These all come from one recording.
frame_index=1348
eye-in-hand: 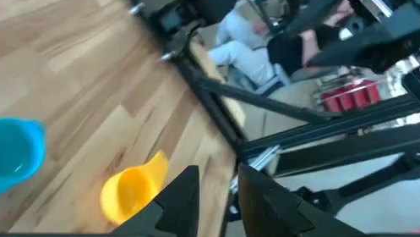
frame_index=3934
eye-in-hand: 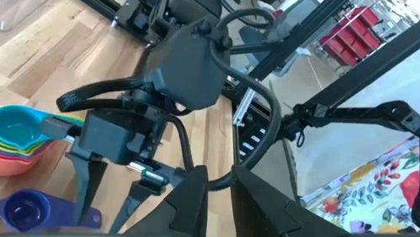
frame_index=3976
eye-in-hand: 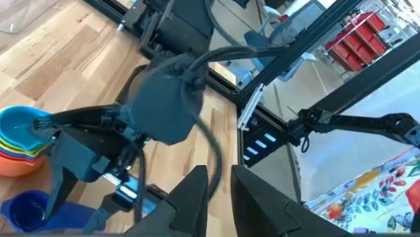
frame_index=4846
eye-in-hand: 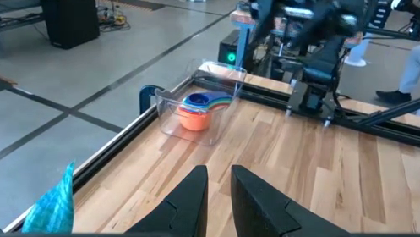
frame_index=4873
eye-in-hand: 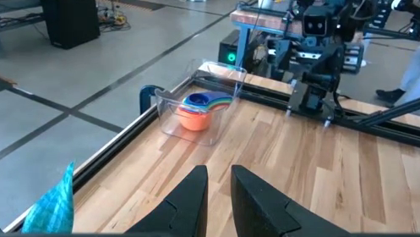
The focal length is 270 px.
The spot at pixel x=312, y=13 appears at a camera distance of 53cm.
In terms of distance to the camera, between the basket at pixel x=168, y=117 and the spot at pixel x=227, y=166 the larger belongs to the basket at pixel x=168, y=117.
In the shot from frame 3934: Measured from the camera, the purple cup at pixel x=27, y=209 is 33cm away.
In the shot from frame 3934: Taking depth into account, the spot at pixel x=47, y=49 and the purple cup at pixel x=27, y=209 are 33cm apart.
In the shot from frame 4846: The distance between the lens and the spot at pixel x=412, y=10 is 144cm.
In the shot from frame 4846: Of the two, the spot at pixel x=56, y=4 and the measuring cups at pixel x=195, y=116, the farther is the spot at pixel x=56, y=4.
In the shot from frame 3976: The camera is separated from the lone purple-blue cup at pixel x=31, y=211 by 33cm.
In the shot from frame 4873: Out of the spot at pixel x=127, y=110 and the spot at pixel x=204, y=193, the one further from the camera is the spot at pixel x=127, y=110.
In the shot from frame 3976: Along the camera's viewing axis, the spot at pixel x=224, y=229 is 53cm out.
